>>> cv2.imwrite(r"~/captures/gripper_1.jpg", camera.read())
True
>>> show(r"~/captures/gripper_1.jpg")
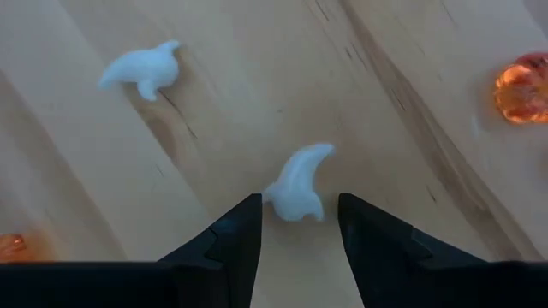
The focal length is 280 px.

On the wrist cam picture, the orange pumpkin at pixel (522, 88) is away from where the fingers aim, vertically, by 4.5cm up.
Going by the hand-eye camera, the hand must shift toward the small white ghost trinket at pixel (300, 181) up.
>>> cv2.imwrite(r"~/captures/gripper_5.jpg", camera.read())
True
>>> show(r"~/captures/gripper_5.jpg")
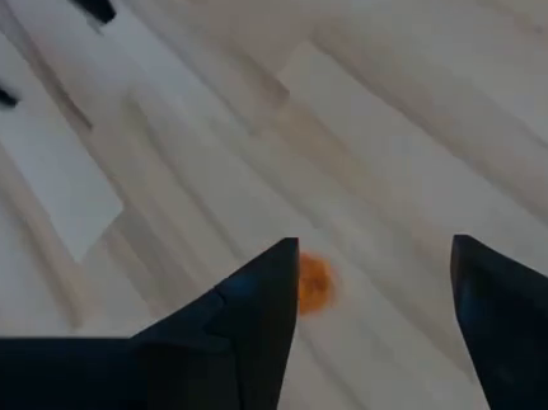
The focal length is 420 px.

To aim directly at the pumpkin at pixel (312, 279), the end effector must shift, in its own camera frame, down.
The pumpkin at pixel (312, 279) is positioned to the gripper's left.
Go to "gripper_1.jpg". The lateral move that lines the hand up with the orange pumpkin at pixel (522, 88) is 7.1cm to the right.
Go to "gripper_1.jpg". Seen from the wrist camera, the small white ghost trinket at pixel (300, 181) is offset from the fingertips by 0.2cm to the left.
